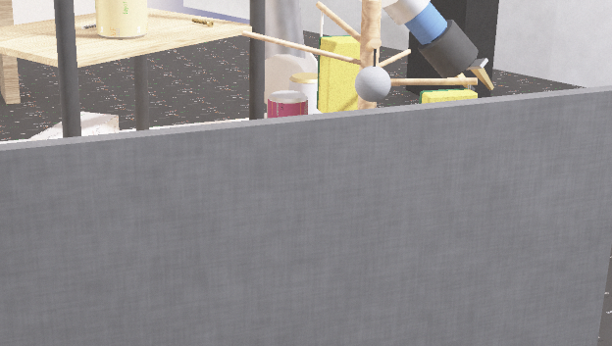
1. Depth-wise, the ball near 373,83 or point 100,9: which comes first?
the ball near 373,83
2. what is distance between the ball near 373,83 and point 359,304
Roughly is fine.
0.24 m
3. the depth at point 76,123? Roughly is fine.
1.07 m
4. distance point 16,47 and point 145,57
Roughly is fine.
0.35 m
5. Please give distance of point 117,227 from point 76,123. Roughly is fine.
0.27 m
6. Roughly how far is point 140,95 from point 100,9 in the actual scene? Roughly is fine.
0.31 m
